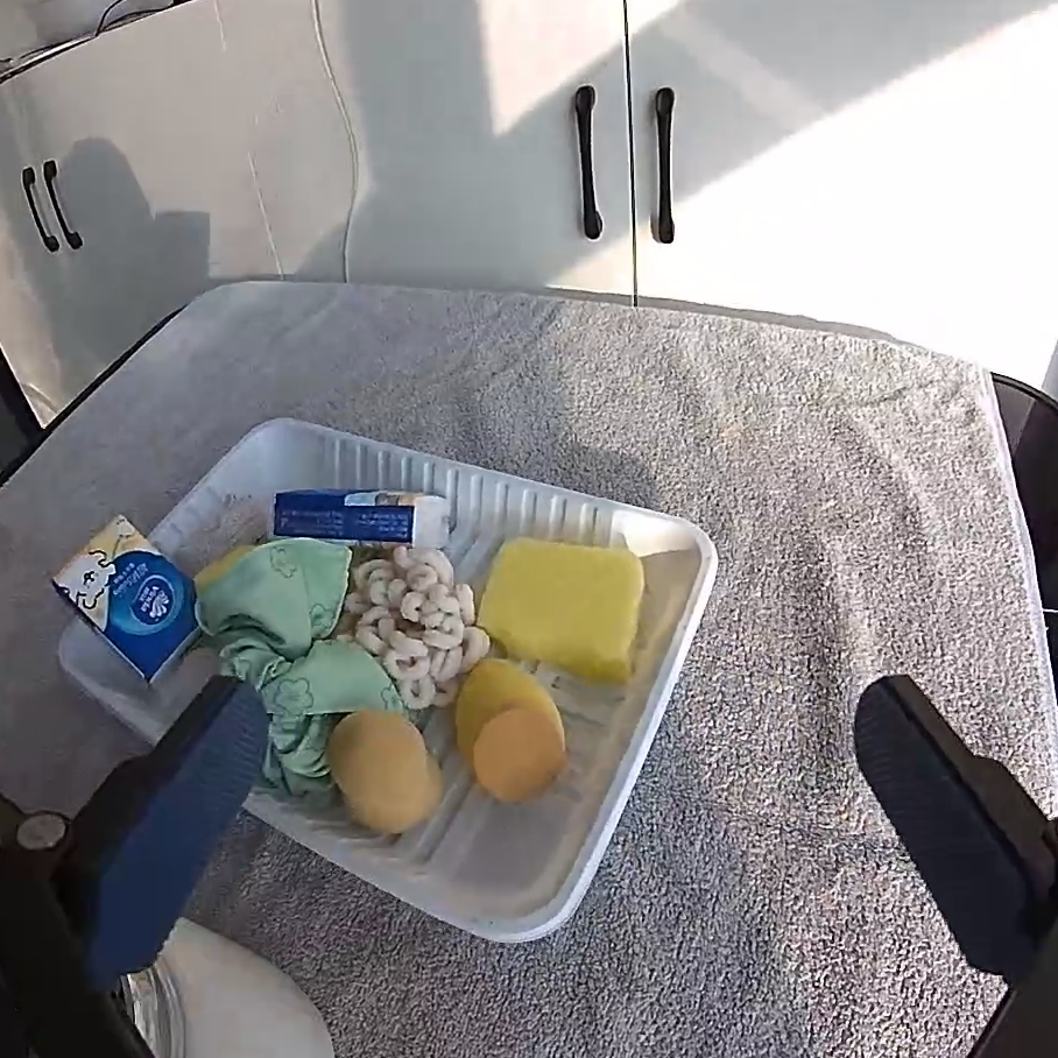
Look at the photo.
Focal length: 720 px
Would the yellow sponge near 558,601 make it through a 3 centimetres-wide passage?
No.

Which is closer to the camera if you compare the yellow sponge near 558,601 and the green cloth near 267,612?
green cloth

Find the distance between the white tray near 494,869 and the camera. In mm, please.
236

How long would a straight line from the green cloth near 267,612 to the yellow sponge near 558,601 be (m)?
0.118

